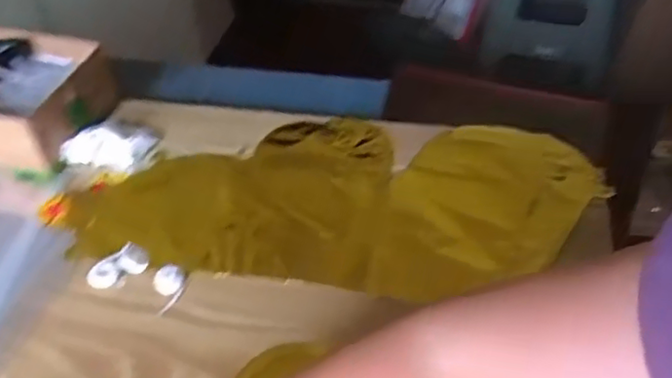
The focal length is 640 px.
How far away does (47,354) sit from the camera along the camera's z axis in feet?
1.524

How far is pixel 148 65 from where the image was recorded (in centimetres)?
75.1

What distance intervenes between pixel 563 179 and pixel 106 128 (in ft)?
1.398

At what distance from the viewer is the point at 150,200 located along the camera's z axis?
58.1 centimetres

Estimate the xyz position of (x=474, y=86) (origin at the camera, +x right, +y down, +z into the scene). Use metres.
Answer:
(0.241, -0.179, 1.105)

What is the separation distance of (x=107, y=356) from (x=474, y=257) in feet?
0.949

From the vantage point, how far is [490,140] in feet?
2.024

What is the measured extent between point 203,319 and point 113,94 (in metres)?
0.304

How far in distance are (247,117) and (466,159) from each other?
0.231 meters

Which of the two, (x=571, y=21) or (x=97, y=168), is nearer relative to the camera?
(x=97, y=168)

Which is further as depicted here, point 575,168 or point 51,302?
point 575,168

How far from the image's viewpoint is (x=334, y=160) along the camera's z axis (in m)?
0.595

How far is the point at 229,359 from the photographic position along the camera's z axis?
0.455 metres

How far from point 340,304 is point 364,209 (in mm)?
108

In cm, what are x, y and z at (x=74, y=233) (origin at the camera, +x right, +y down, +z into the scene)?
(-22.5, 3.8, 54.6)

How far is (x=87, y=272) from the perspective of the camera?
1.694 ft

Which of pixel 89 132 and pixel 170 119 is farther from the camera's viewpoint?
pixel 170 119

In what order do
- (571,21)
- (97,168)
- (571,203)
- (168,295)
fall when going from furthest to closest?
1. (571,21)
2. (97,168)
3. (571,203)
4. (168,295)

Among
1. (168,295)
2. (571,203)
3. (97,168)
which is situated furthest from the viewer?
(97,168)

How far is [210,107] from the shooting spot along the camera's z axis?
2.204 feet

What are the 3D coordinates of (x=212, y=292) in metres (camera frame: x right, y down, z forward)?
(-0.095, 0.080, 0.492)

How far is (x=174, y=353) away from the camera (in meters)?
0.461

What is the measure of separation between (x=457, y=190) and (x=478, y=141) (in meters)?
0.075
